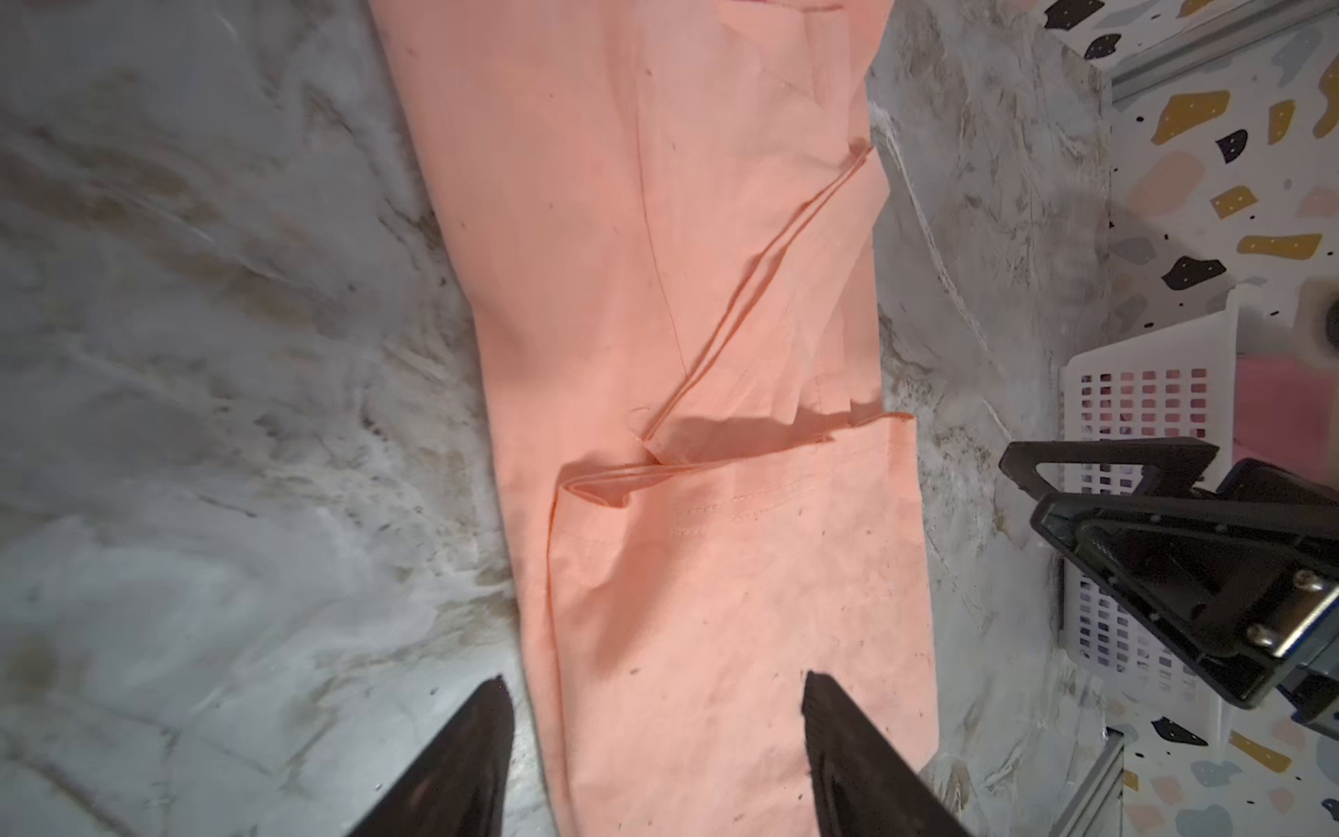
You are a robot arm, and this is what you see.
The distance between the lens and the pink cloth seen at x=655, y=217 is 18.2cm.
